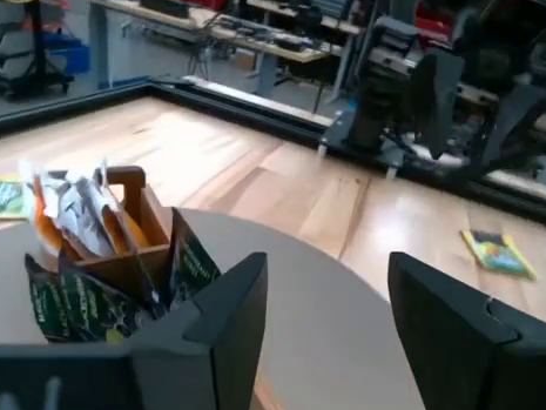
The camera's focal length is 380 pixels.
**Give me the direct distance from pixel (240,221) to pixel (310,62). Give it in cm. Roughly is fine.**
About 163 cm.

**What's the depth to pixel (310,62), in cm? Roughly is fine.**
Depth: 183 cm.

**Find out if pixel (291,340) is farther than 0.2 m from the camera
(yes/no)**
yes

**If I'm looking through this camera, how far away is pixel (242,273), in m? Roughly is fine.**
Depth: 0.09 m.

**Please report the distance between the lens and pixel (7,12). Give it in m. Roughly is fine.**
Around 2.34 m.

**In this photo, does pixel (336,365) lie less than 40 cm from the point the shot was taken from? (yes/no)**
yes

